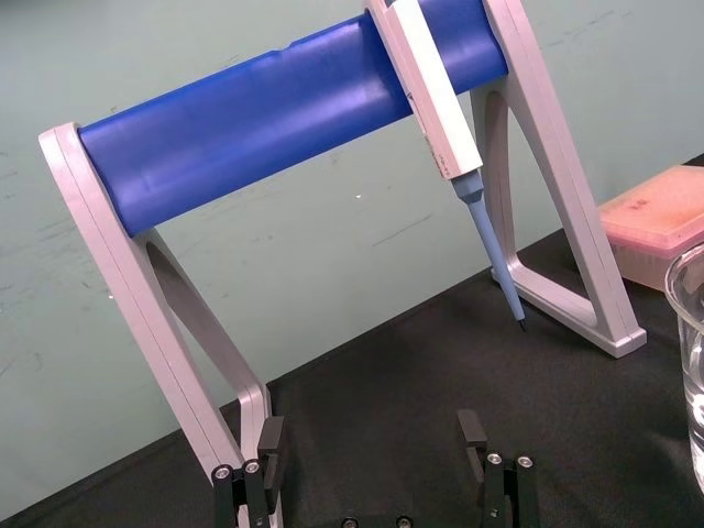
Q1. Quick one: the spot at (365, 509) or the spot at (659, 469), which is farther out from the camera?
A1. spot at (365, 509)

Q2. ok so the spot at (9, 394) and the spot at (114, 234), which one is further away from the camera in this shot
A2. spot at (9, 394)

Q3. What's the camera's distance to the spot at (568, 361) (centimeters)? Digits only.
A3. 29.8

Q4. What is the distance between the camera and the spot at (218, 33) (centimeters)? Digits only.
A4. 56.4

Q5. Guess how far the spot at (657, 129) is from the lens. Give it in centimeters. Digits only.
A5. 79.2

